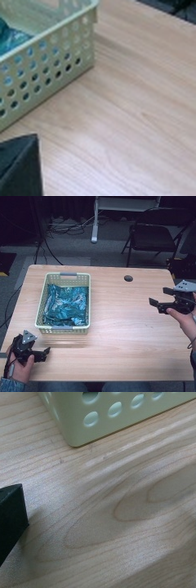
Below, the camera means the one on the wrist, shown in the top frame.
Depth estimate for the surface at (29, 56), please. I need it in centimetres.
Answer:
37.8 centimetres
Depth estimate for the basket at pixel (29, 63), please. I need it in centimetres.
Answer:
38.2 centimetres
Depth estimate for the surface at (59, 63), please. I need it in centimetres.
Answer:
41.8 centimetres
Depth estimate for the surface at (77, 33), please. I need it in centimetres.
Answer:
41.4 centimetres
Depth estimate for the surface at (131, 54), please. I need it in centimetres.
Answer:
48.6 centimetres
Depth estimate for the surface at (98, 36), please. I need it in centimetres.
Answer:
51.7 centimetres
